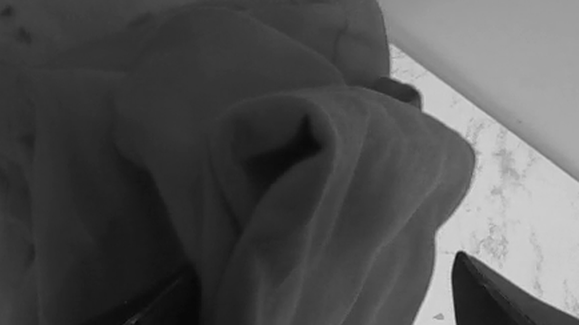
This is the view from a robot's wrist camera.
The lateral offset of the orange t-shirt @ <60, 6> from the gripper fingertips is 94 mm left.
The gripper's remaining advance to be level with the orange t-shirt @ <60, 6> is 90 mm.
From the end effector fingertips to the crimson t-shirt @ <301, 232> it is 35 mm.
